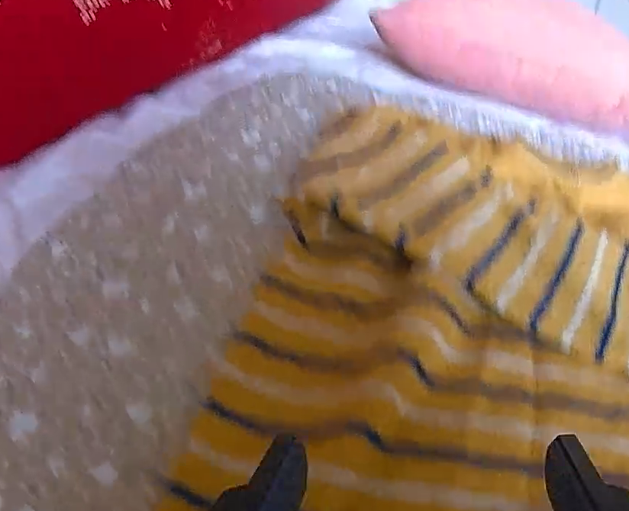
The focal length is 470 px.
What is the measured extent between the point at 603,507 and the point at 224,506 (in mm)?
75

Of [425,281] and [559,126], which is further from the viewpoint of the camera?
[559,126]

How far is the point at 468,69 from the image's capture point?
50.2 centimetres

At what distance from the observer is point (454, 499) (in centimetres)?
14.6

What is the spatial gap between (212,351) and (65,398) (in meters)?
0.076

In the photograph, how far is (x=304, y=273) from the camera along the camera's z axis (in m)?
0.240

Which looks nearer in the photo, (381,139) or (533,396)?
(533,396)

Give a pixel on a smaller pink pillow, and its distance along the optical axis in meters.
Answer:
(530, 52), 0.465 meters

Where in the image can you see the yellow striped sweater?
[477,494]

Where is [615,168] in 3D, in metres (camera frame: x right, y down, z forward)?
(0.272, -0.091, 0.368)

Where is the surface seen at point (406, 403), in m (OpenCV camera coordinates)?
(0.036, 0.059, 0.178)

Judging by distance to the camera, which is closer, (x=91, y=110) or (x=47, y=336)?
(x=47, y=336)

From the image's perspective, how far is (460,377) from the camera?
193 mm

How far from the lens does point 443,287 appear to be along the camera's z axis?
225mm

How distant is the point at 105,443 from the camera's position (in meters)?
0.173

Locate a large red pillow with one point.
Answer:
(11, 59)

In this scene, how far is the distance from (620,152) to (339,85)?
36.0 cm

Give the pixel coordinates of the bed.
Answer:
[49, 357]

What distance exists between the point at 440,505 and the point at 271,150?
305mm

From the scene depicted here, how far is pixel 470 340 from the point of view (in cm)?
20.9

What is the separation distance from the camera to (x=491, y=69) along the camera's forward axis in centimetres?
49.1
